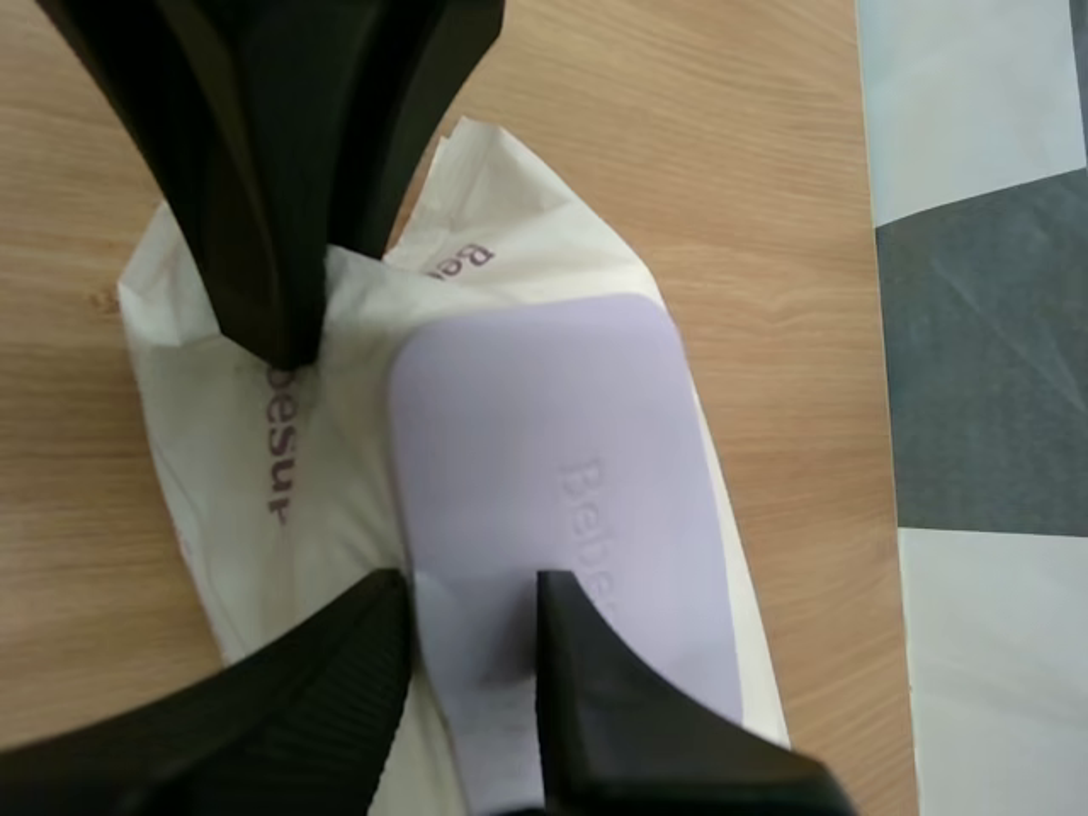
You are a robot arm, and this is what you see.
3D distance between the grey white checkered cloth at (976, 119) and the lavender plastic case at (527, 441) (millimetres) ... 308
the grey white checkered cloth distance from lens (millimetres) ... 305
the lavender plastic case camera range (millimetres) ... 125
